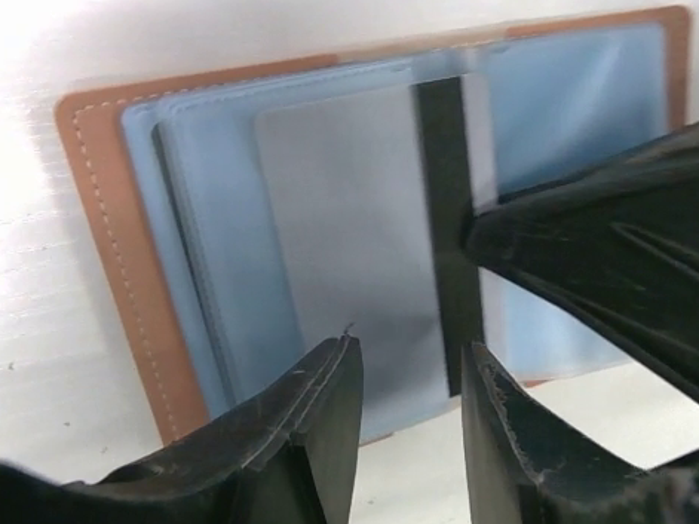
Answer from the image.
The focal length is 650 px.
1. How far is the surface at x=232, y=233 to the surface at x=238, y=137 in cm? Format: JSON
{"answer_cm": 2.2}
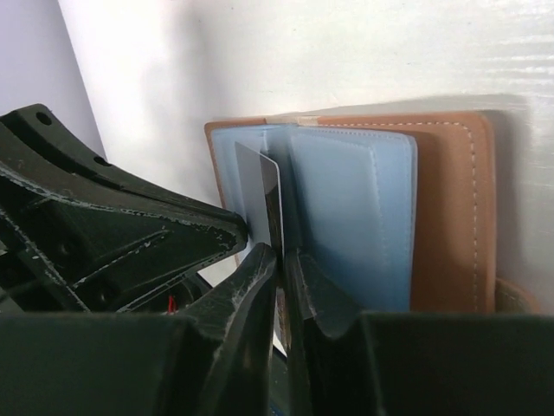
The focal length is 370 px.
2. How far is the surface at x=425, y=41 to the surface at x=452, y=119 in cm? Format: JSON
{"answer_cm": 2.3}
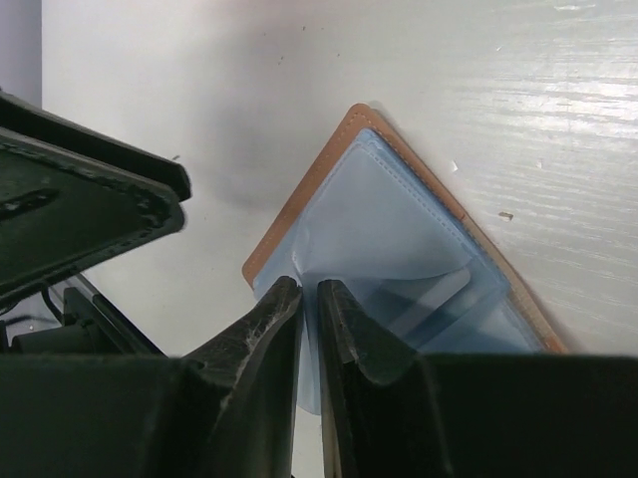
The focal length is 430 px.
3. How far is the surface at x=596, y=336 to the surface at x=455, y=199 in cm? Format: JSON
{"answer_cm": 5.5}
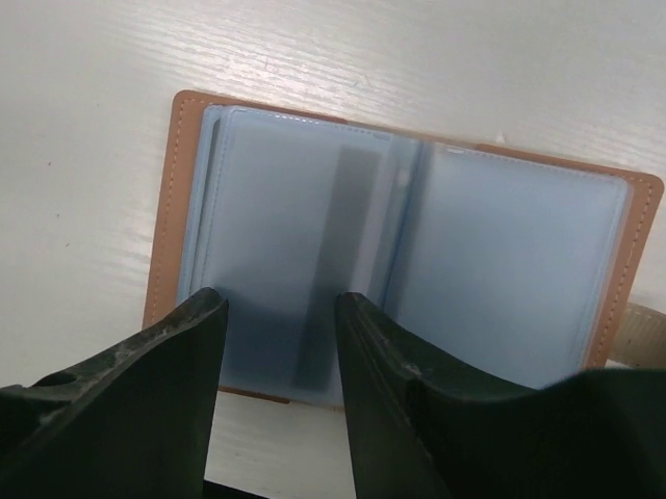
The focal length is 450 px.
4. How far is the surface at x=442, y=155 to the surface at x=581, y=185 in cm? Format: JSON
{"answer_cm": 4.5}
